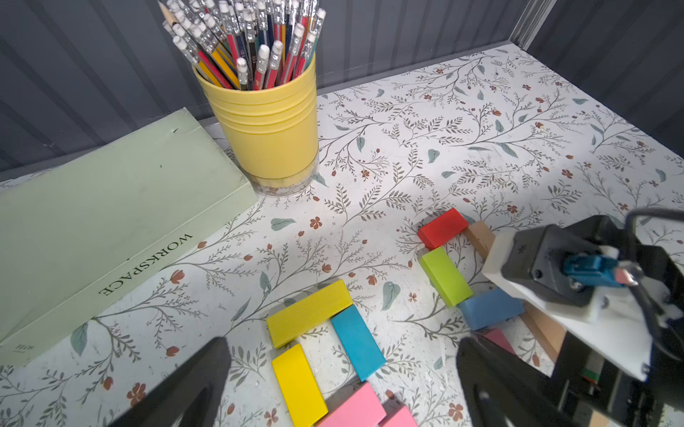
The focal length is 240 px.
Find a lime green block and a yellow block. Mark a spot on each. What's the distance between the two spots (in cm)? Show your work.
Lime green block: pixel (450, 283), depth ≈ 27.3 cm
Yellow block: pixel (307, 313), depth ≈ 25.2 cm
Offset across the image ≈ 16.1 cm
Depth offset = 27.3 - 25.2 = 2.1 cm
Distance = √(offset across the image² + depth offset²) = √(16.1² + 2.1²) = 16.2 cm
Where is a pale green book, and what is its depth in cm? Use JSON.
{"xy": [103, 220], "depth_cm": 26.7}
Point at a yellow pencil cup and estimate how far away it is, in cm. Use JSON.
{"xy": [269, 122], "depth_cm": 22.9}
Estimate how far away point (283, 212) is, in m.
0.327
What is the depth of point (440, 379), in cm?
23.9
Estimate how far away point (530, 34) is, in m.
0.598
